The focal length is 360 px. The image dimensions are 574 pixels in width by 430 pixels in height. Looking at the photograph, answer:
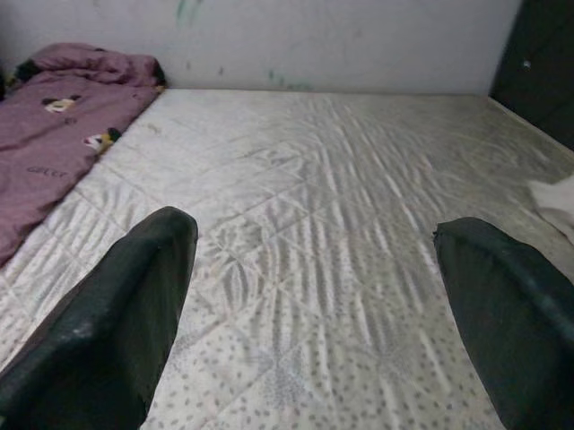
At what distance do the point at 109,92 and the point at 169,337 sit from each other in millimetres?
1339

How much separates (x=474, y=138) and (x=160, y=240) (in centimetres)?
122.2

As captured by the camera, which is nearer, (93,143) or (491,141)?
(93,143)

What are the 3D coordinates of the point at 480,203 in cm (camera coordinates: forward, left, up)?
(82.5, -43.7, 1.8)

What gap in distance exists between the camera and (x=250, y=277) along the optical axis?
61.3 cm

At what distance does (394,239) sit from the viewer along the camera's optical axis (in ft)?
2.313

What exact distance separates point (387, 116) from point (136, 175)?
81.9cm

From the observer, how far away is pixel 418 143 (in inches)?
41.90

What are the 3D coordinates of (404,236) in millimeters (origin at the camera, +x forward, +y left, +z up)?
(714, -231, -49)

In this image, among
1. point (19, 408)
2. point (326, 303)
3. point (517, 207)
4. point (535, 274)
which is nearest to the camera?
point (19, 408)

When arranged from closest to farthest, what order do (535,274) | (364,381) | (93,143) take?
(535,274), (364,381), (93,143)

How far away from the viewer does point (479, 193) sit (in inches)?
33.88

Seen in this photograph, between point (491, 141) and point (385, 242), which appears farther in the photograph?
point (491, 141)

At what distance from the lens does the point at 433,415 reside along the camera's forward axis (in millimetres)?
439

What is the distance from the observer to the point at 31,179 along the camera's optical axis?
0.809 meters

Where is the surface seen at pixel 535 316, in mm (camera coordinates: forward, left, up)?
(65, -44, -19)

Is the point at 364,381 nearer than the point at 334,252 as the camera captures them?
Yes

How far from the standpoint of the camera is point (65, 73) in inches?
50.45

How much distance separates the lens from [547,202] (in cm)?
76.6

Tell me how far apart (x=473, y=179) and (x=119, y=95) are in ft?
3.595

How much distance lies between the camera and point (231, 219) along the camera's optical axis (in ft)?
2.420

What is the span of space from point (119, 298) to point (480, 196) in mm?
923

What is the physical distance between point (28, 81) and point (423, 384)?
4.923 feet
